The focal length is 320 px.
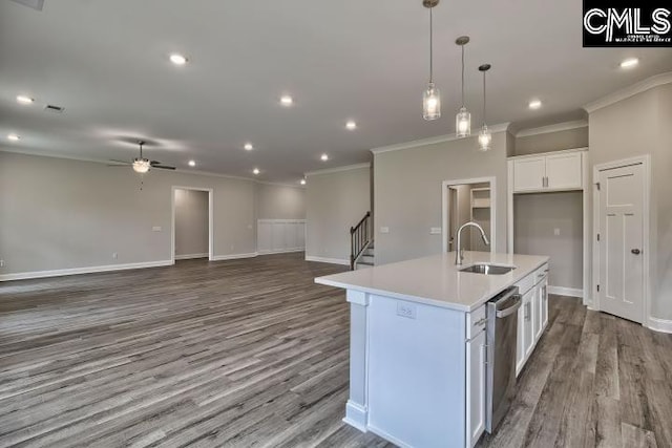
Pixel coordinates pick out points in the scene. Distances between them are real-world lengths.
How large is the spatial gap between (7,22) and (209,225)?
815 cm

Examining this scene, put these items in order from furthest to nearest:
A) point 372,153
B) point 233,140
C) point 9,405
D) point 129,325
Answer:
1. point 372,153
2. point 233,140
3. point 129,325
4. point 9,405

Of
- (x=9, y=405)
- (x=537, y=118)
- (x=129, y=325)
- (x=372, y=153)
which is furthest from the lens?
(x=372, y=153)

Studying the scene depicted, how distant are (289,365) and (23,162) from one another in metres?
8.21

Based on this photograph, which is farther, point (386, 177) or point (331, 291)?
point (386, 177)

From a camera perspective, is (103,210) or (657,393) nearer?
(657,393)

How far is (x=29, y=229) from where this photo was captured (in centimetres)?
711

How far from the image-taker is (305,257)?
10984mm

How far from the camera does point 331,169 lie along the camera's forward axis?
9680mm

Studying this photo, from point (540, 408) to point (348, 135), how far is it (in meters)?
4.92

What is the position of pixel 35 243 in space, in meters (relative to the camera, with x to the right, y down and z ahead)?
(-6.84, 0.45, 7.20)

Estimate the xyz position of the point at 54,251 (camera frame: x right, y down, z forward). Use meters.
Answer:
(-6.63, 0.64, 7.44)

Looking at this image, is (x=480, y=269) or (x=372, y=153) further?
(x=372, y=153)

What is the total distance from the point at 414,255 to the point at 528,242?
6.72 ft

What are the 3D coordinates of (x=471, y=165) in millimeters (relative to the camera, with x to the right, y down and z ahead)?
(2431, -1051, 5656)

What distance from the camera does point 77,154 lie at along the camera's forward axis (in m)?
7.52

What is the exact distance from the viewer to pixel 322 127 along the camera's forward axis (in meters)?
5.43

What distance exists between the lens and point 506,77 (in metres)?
3.55

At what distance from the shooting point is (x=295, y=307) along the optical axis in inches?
187

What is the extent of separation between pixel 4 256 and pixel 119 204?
7.96ft

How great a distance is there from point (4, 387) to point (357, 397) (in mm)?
2816

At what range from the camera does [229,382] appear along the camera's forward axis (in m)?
2.56

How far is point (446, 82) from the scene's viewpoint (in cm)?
369
